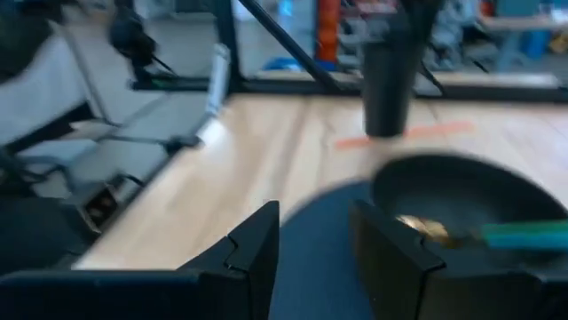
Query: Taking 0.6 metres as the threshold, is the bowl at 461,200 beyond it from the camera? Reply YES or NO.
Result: NO
